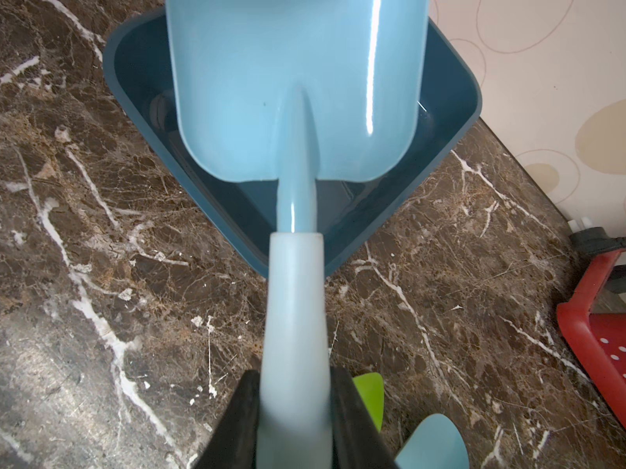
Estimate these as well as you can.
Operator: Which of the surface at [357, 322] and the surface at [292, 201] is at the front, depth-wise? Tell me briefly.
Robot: That would be the surface at [292, 201].
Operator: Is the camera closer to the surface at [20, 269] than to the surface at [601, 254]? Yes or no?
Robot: Yes
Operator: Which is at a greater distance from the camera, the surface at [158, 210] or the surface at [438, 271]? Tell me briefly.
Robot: The surface at [438, 271] is deeper.
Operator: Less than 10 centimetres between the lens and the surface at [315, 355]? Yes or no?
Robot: Yes
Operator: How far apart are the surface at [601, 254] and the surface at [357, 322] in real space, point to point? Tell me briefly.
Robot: Somewhere around 39.2 centimetres.
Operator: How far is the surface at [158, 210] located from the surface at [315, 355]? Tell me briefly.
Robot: They're about 23.1 centimetres apart.
